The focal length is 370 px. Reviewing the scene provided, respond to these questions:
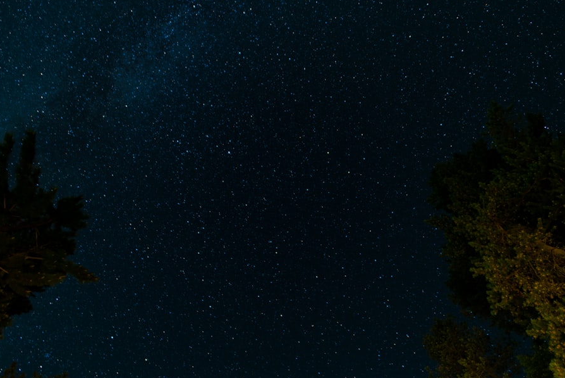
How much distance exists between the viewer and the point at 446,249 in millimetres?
8169

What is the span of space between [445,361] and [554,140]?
6.05 m

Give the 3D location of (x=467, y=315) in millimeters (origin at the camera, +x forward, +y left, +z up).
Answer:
(9382, -4497, -3060)

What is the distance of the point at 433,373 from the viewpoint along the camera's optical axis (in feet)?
31.7

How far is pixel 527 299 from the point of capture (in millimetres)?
5842

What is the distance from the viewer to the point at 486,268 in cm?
624

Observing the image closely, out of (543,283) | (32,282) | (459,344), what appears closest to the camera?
(32,282)

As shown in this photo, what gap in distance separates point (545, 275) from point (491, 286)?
2.72ft

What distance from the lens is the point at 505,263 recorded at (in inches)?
242

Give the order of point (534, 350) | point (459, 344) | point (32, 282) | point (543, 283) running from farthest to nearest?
point (459, 344) → point (534, 350) → point (543, 283) → point (32, 282)

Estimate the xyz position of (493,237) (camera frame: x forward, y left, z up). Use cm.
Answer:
(634, -346, -80)

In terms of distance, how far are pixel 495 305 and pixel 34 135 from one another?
25.2 feet

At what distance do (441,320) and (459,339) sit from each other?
58 cm

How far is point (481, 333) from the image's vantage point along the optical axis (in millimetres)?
9489

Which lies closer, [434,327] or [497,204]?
[497,204]

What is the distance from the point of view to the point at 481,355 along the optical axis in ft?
30.4

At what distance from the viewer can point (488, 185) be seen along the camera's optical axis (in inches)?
264

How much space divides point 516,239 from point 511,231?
1.03 ft

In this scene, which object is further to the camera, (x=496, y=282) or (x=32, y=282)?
(x=496, y=282)

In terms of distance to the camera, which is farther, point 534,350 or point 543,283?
point 534,350

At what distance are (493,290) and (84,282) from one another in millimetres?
6311

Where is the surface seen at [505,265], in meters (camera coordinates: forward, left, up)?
(6.12, -3.52, -1.21)

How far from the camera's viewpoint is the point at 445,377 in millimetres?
9399
